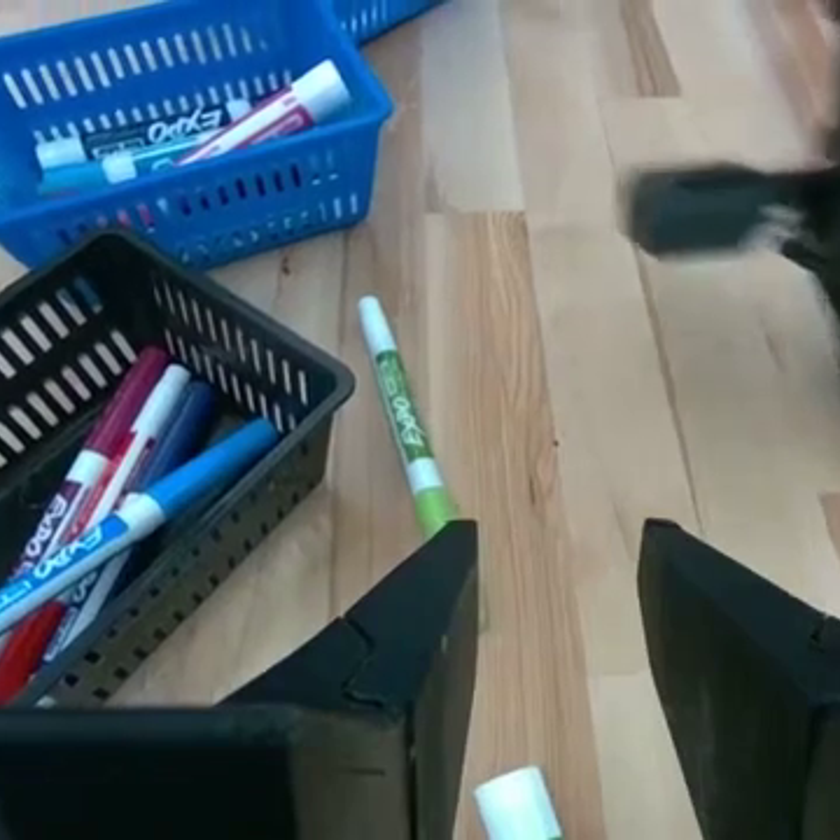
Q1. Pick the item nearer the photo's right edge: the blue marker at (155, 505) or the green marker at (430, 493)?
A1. The green marker.

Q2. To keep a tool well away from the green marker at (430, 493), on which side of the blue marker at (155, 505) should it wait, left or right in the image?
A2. Left.

